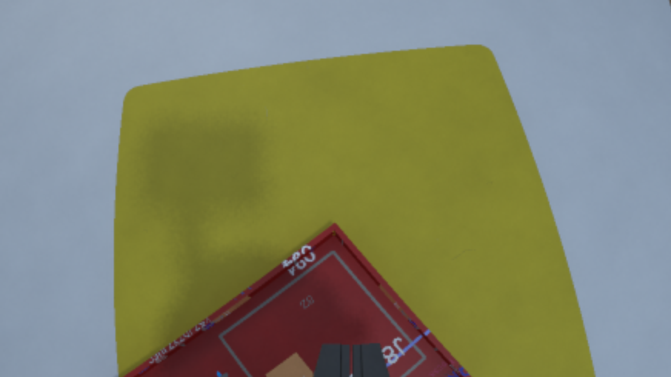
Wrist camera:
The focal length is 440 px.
Of the tray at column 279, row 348 and the point at column 445, row 191, the fingers are closer to the tray.
Distance from the claw tips to the point at column 283, row 243 is estimated at 16.3 cm.
The gap between the jaw tips and the point at column 177, row 217 is about 20.1 cm.
